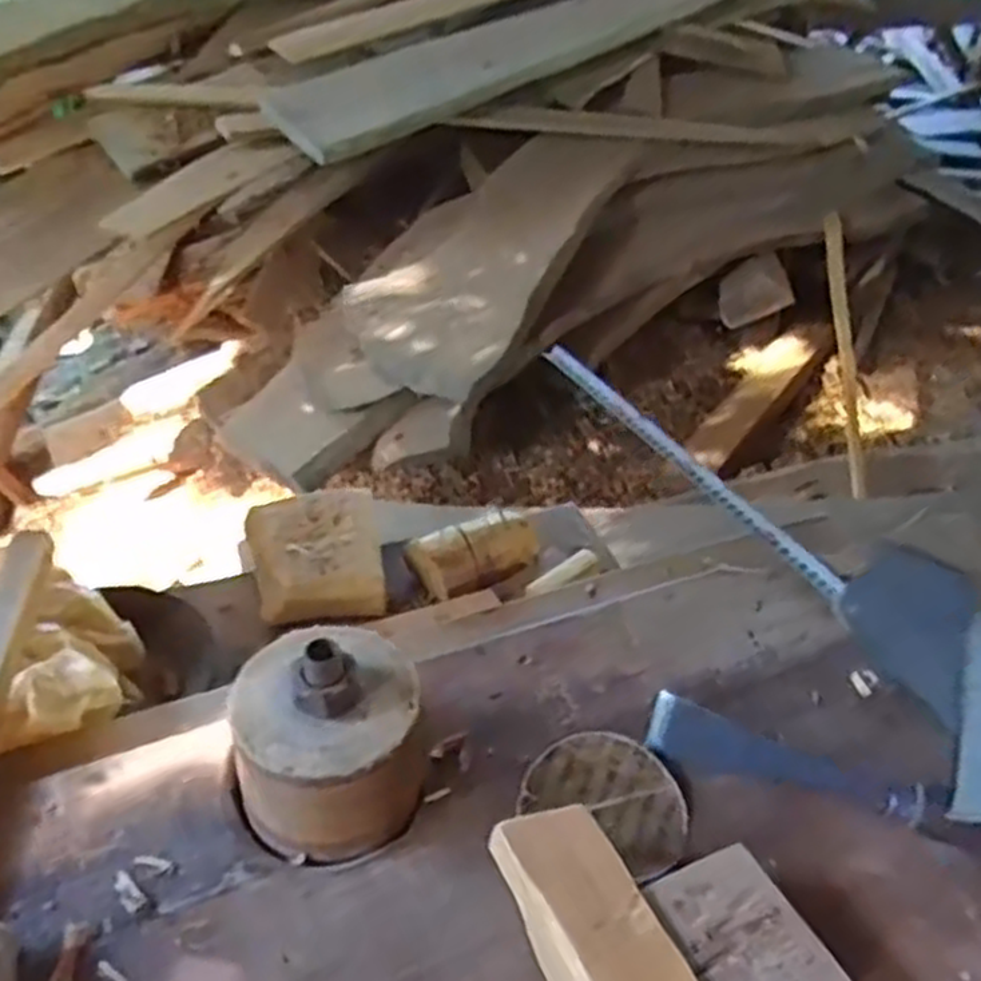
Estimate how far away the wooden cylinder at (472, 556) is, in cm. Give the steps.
Endpoints: (414, 572), (534, 529)
True size ≈ 11.1 cm
Size in the image = √((534 - 414)² + (572 - 529)²) = 127 px
Focal length ≈ 940 px
Distance from the camera = focal length × true size / size in the image = 940 × 11.1 / 127 = 82.2 cm
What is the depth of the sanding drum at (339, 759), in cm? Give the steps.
Endpoints: (327, 625), (327, 863)
True size ≈ 12.9 cm
Size in the image = 863 - 625 = 238 px
Distance from the camera = focal length × true size / size in the image = 940 × 12.9 / 238 = 50.9 cm
